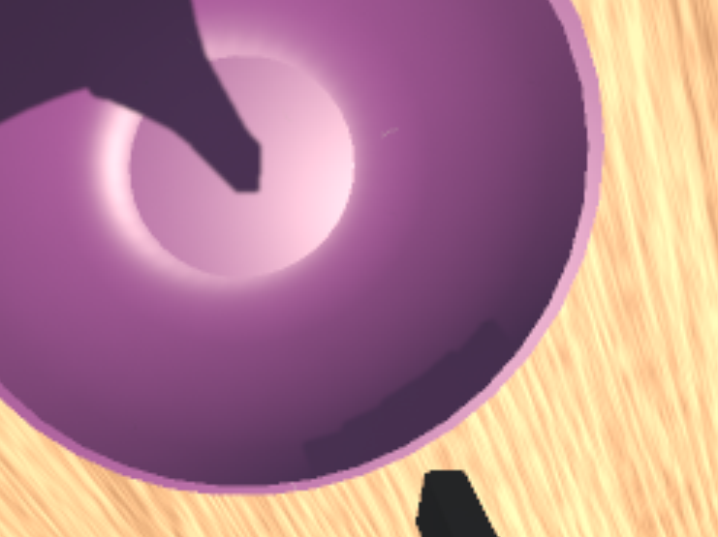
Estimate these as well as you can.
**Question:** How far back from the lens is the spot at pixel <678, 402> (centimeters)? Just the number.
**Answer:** 24.0

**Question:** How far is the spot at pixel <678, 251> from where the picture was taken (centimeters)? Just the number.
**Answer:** 21.8

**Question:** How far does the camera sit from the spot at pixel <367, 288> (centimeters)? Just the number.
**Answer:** 19.3

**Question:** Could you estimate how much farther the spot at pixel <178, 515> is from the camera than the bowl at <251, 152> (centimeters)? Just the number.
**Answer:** 4.4

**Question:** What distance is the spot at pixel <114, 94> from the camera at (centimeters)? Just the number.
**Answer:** 16.6

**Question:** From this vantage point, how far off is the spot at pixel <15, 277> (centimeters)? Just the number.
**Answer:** 15.7

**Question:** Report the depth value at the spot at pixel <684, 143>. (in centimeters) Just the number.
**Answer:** 20.6

